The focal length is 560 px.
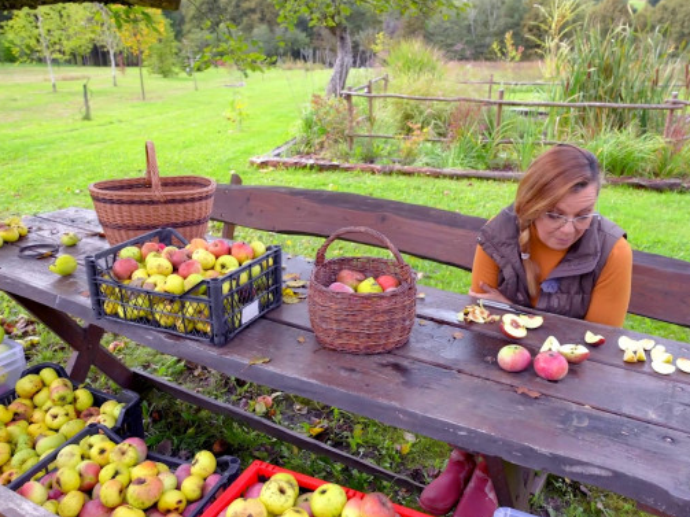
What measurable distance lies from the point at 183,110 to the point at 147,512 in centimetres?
1769

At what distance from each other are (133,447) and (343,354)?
955 mm

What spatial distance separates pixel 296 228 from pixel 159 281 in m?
1.79

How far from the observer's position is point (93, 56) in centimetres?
4591

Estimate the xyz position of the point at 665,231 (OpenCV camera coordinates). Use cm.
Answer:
(349, -30, 605)

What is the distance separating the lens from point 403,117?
10617mm

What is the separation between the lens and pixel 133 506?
6.40 ft

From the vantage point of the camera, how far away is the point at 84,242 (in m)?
3.03

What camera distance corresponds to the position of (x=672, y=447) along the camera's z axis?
1.40 metres

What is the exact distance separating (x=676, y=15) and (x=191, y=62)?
1409 inches

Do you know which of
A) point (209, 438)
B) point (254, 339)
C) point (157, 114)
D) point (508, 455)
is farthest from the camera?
point (157, 114)

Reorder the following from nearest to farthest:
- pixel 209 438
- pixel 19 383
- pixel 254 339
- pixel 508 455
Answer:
pixel 508 455, pixel 254 339, pixel 19 383, pixel 209 438

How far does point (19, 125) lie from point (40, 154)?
4874 millimetres

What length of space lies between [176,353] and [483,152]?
305 inches

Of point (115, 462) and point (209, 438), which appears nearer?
point (115, 462)

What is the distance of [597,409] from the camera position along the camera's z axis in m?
1.57

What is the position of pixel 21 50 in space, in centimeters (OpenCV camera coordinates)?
(-1366, -879, 2445)

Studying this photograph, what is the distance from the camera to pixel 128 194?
2469mm

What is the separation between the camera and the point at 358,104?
1122cm

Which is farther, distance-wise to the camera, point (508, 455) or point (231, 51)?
point (231, 51)

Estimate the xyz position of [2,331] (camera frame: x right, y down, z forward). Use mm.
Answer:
(-1633, 348, 2725)

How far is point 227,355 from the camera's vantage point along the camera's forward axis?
73.2 inches

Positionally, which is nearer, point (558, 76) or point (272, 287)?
point (272, 287)
